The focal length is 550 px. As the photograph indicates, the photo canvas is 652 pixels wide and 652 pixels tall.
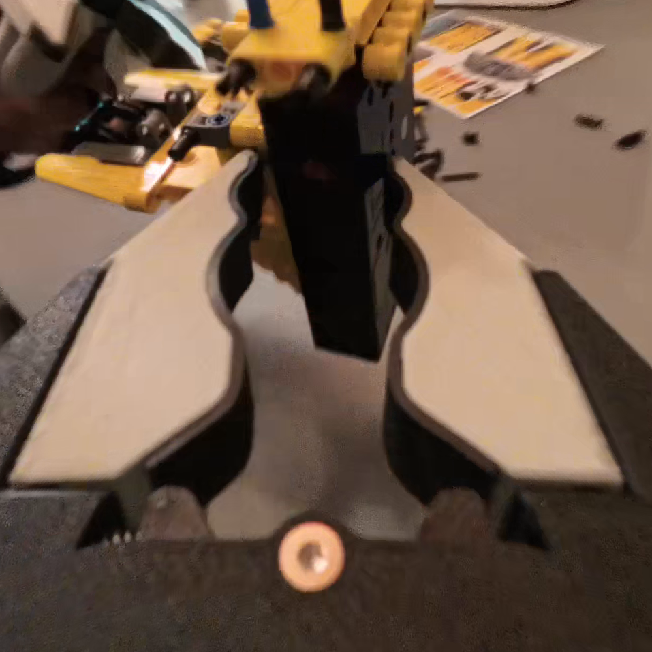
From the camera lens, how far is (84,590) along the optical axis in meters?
0.056

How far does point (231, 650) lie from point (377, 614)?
0.042ft

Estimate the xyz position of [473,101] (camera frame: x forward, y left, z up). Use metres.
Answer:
(0.379, -0.109, 0.167)

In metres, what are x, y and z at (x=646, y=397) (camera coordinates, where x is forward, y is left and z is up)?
(0.076, -0.042, -0.008)

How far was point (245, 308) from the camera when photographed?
1.007 feet

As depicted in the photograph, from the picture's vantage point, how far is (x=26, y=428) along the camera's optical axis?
0.237 feet

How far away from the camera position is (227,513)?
0.233m

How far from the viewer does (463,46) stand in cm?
44.4

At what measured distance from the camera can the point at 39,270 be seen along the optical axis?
391 millimetres

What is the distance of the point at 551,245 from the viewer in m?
0.272

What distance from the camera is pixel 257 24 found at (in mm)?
104

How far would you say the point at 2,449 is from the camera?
0.070 m

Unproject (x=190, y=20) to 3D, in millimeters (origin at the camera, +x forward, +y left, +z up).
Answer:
(733, 202, 453)
